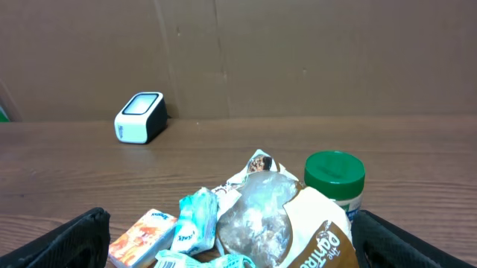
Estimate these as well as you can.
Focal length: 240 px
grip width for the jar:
3 in
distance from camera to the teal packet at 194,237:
11 in
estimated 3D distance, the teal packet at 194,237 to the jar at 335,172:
7 in
